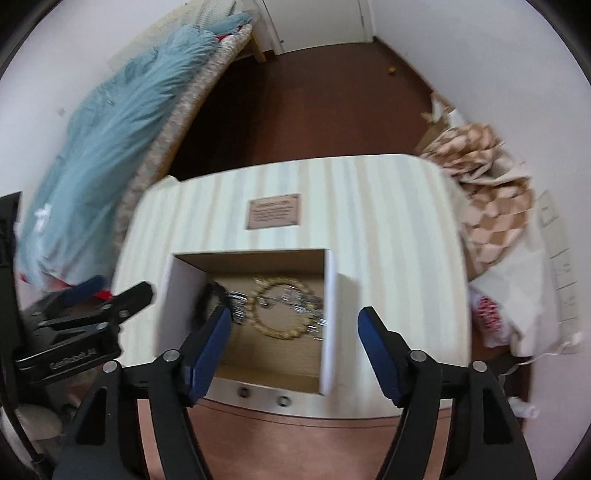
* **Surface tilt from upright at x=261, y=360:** 89°
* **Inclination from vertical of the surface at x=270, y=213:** 90°
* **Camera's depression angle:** 62°
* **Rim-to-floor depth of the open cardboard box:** 7.0cm
